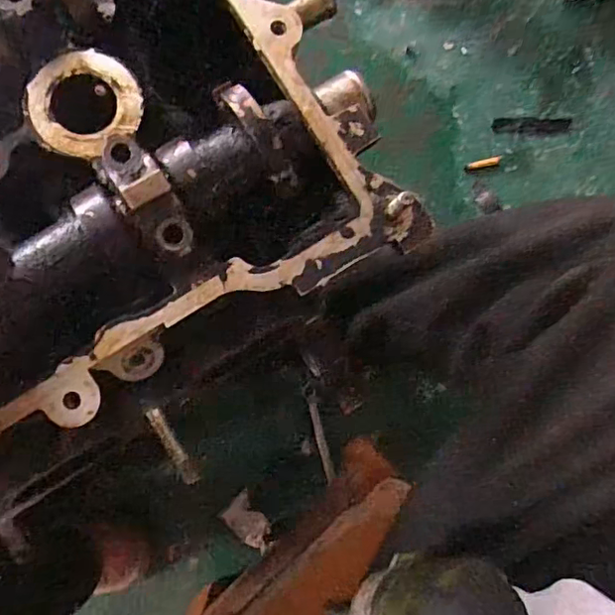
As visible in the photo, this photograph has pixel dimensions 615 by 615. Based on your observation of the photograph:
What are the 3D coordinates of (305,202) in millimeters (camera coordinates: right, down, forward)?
(-1, -41, 223)

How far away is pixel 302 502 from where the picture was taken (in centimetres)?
73.7

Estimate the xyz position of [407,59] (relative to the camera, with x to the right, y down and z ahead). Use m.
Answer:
(0.132, -0.329, 0.762)

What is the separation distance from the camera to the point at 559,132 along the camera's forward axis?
29.69 inches

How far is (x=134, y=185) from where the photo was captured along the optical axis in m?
0.191

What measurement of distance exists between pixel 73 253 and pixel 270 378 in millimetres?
561

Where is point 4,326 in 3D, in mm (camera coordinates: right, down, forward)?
(-105, 7, 198)

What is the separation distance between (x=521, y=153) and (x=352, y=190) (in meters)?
0.613

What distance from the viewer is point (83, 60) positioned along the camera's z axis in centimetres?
21.9

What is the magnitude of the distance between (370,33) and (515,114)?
0.721ft

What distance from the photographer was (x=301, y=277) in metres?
0.220

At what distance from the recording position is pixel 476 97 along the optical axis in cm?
75.5

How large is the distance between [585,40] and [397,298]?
48.4 cm

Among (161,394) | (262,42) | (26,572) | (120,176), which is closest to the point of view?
(120,176)

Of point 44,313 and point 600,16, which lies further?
point 600,16

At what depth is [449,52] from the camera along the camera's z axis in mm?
758

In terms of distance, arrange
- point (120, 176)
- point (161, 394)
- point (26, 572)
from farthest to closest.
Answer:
point (161, 394) → point (26, 572) → point (120, 176)

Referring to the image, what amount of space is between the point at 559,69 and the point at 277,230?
2.250 ft

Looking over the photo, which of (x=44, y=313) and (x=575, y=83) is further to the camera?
(x=575, y=83)

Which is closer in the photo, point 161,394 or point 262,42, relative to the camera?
point 262,42

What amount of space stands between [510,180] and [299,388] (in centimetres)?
38.9

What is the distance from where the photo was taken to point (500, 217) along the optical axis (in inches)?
16.98

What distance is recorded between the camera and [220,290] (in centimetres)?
21.7
